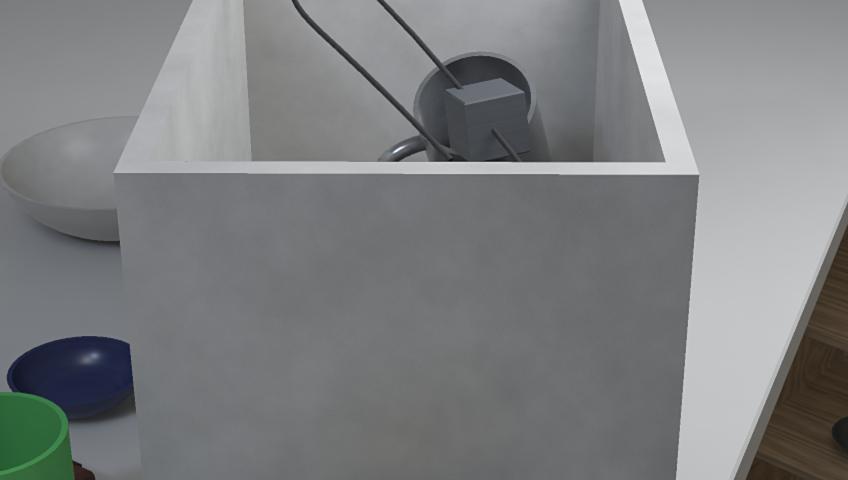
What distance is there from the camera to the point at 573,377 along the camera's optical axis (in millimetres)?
773

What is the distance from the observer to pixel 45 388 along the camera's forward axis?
97.9 cm

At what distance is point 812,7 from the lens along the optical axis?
5.364ft

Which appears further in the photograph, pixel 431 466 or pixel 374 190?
pixel 431 466

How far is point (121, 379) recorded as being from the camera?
984mm

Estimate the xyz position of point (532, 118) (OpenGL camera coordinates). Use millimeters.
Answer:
(63, 70, -951)

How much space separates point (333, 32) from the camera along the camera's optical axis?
3.561 ft

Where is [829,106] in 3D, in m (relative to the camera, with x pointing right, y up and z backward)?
(0.344, 0.113, -1.395)

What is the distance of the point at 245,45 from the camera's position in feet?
3.577

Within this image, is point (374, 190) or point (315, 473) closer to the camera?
point (374, 190)

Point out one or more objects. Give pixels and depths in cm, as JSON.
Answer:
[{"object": "block", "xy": [485, 115], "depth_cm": 90.3}]

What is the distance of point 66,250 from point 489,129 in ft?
1.266

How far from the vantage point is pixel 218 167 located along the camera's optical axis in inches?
28.96

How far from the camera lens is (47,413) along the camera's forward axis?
78.7 cm

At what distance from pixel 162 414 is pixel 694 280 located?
0.450 m

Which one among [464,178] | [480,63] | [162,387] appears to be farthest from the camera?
[480,63]

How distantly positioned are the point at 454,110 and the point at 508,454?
21.6cm

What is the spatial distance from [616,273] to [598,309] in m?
0.020
